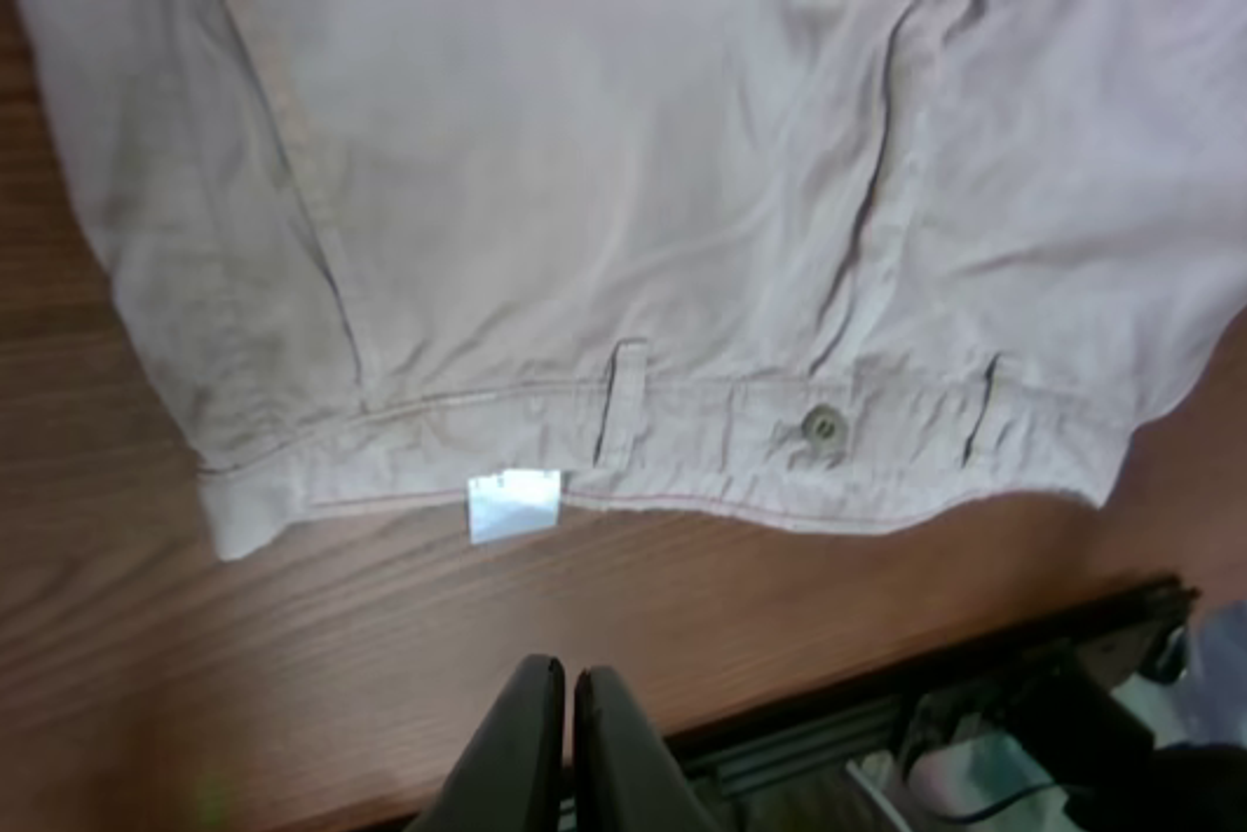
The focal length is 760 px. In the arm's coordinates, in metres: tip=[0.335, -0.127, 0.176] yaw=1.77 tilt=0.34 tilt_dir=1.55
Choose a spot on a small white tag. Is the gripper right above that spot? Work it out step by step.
Small white tag: at (512, 495)
Where the gripper would land: (389, 261)
Offset right in the image: about 0.036 m
Offset up in the image: about -0.097 m
Image right, in the arm's axes = (cos(yaw), sin(yaw)) = (cos(1.77), sin(1.77)) = (-0.198, 0.980)
Image up, in the arm's axes = (-sin(yaw), cos(yaw)) = (-0.980, -0.198)
Move = offset right * image right + offset up * image up = 0.036 * (-0.198, 0.980) + (-0.097) * (-0.980, -0.198) = (0.088, 0.054) m
Target = tip + move = (0.335, -0.127) + (0.088, 0.054) = (0.423, -0.073) m
Distance to move = sqrt(0.088^2 + 0.054^2) = 0.103 m
Lined up (within 0.02 m)? 0.103 >= 0.02, so no
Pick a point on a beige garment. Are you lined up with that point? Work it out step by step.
Beige garment: at (793, 266)
Where the gripper would land: (389, 261)
Offset right in the image: about 0.147 m
Offset up in the image: about -0.014 m
Image right, in the arm's axes = (cos(yaw), sin(yaw)) = (cos(1.77), sin(1.77)) = (-0.198, 0.980)
Image up, in the arm's axes = (-sin(yaw), cos(yaw)) = (-0.980, -0.198)
Move = offset right * image right + offset up * image up = 0.147 * (-0.198, 0.980) + (-0.014) * (-0.980, -0.198) = (-0.015, 0.147) m
Target = tip + move = (0.335, -0.127) + (-0.015, 0.147) = (0.320, 0.020) m
Distance to move = sqrt((-0.015)^2 + 0.147^2) = 0.148 m
Lined up (within 0.02 m)? 0.148 >= 0.02, so no
